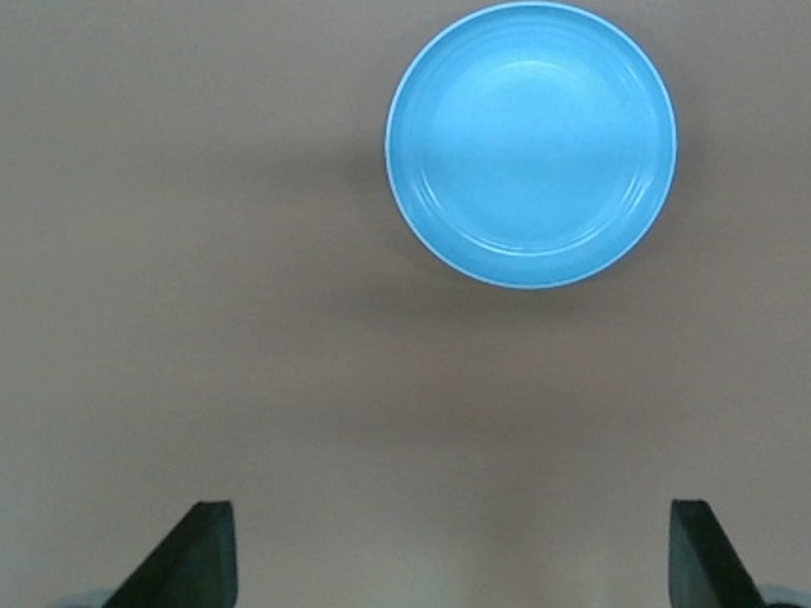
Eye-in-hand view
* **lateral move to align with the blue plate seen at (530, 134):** right 30 millimetres
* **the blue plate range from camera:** 515 millimetres
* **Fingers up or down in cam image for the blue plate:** up
